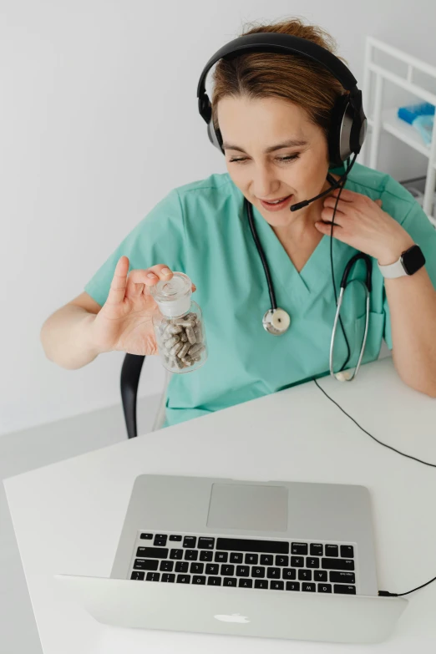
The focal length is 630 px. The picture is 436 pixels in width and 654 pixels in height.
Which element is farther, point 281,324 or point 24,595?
point 24,595

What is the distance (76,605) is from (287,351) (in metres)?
0.58

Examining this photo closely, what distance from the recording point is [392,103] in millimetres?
2008

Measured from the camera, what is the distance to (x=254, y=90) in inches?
38.0

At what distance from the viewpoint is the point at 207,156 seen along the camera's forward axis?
184cm

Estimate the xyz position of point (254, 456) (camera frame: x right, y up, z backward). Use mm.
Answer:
(60, -213, -1033)

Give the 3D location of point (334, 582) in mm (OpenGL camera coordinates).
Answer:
(155, -339, -833)

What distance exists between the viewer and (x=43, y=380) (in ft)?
6.58

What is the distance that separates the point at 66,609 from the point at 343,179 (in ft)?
2.67

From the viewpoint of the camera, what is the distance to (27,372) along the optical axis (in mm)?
1968

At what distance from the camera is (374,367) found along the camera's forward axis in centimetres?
122

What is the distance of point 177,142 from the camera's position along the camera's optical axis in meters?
1.79

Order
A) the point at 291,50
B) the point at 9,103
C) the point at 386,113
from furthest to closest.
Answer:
the point at 386,113
the point at 9,103
the point at 291,50

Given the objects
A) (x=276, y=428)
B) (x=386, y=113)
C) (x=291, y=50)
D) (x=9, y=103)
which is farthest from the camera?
(x=386, y=113)

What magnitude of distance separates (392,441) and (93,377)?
1236 millimetres

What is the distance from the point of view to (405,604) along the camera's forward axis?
714 millimetres

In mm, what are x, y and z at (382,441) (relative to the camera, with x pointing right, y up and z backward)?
(274, -191, -1047)

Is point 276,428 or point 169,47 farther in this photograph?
point 169,47

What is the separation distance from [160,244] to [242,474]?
1.49ft

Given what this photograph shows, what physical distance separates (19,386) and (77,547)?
117 centimetres

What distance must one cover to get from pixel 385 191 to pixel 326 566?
739 millimetres

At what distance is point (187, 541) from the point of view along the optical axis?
0.89 metres

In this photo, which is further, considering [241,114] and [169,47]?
[169,47]
